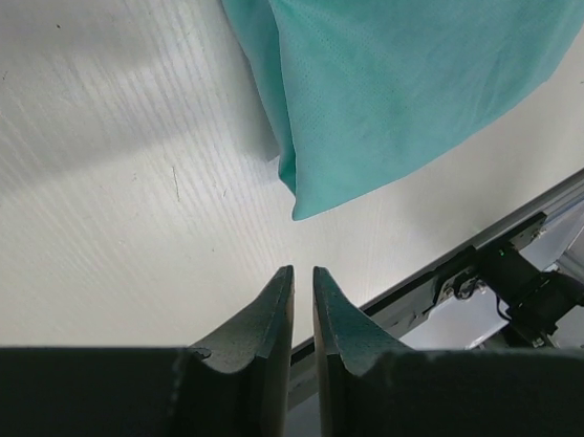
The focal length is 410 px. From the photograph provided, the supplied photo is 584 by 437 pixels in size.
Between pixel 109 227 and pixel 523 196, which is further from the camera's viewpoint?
pixel 523 196

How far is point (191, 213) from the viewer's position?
0.231 metres

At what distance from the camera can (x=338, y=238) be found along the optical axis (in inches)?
13.06

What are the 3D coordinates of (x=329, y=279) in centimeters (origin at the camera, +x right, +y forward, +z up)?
(1.1, 12.3, -1.9)

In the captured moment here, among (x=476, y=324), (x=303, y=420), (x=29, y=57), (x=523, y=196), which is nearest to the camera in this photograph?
(x=29, y=57)

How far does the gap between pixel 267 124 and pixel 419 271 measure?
33.5 cm

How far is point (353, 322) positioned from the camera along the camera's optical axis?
0.293 feet

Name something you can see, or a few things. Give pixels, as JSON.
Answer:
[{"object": "teal t-shirt", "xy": [408, 63]}]

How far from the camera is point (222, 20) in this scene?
0.168 meters

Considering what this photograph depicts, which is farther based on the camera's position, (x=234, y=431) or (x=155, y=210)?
(x=155, y=210)

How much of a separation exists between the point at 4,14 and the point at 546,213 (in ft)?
2.159

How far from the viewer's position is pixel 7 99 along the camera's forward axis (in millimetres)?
147

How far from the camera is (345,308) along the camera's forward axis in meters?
0.098

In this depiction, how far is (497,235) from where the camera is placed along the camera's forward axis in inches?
21.07

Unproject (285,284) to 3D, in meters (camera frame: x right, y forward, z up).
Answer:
(-0.002, 0.120, -0.020)

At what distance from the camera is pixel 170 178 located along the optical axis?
0.208 metres

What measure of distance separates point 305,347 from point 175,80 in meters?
0.349

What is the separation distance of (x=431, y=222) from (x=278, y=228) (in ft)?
0.632
